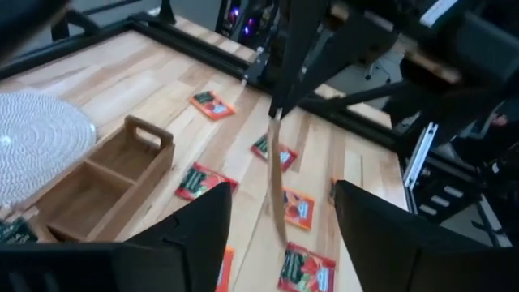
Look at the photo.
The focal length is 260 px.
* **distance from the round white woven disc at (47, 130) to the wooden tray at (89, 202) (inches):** 5
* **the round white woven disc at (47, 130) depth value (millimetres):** 356
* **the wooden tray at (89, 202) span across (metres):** 0.09
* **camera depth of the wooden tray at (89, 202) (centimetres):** 31
